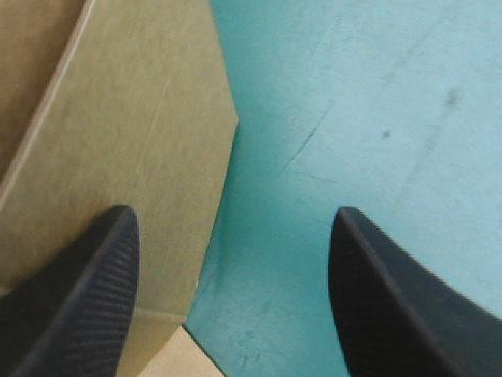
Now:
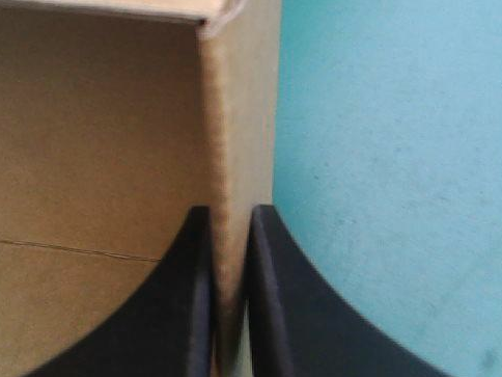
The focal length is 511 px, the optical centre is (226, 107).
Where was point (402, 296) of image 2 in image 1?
[373, 51]
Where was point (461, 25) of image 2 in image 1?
out of view
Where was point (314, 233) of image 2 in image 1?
[290, 4]
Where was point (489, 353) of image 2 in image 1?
[453, 93]
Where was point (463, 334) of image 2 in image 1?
[428, 79]
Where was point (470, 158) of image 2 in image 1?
out of view
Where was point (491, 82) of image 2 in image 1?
out of view
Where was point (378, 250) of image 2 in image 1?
[350, 14]
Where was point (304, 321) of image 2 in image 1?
on the gripper
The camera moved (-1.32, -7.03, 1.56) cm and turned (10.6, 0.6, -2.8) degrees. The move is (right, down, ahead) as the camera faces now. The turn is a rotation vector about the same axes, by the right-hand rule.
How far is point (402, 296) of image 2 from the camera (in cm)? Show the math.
Match in image 1: (373, 51)
Lens distortion: small
Without the rotation = (373, 51) rotated by (-10.6, -0.6, 2.8) degrees = (367, 153)
Shift in y = 153 − 296 = -143 px
Pixels from centre = 153 − 107 = 46 px
Depth = (focal length × move down − pixels from centre × move ahead) / shift = (511 × (-7.03) − 46 × 1.56) / (-143) = (-3592.33 − 71.76) / (-143) = -3664.09 / (-143) = 25.6 cm
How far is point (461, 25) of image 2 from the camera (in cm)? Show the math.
Match in image 1: out of view, so can't triangulate
Depth ≈ 31.0 cm
